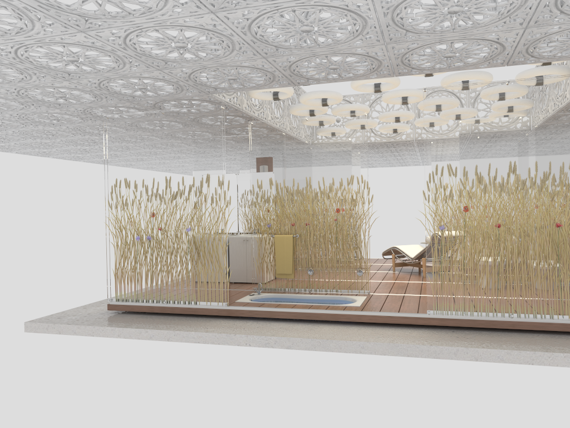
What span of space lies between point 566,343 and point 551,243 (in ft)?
3.39

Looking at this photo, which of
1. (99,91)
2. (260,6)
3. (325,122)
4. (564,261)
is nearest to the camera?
(260,6)

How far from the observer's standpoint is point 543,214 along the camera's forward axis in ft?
17.4

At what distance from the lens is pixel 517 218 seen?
5.39 metres

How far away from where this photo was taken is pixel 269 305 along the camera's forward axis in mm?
6422

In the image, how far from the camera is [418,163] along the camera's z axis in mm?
17874

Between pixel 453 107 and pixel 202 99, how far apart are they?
334cm

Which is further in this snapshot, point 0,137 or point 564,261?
point 0,137

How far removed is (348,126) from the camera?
715cm

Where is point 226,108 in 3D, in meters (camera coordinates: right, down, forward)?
(-0.89, -1.60, 7.52)

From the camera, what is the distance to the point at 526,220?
211 inches

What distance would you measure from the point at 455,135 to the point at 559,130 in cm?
105

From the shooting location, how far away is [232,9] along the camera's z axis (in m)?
3.81

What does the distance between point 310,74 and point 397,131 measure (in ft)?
20.8

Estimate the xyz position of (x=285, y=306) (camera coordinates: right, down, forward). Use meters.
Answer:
(0.01, 1.19, 6.33)

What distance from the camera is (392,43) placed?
467 centimetres

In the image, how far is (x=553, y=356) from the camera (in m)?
4.70

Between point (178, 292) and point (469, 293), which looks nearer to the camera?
point (469, 293)

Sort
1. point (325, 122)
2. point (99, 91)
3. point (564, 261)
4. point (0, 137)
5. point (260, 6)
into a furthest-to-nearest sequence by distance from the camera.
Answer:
point (0, 137)
point (325, 122)
point (99, 91)
point (564, 261)
point (260, 6)

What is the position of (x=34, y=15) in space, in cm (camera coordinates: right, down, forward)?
(-195, -154, 383)

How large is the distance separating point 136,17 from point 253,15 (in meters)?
0.93

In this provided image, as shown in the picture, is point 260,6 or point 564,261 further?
point 564,261

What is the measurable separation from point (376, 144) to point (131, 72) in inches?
303
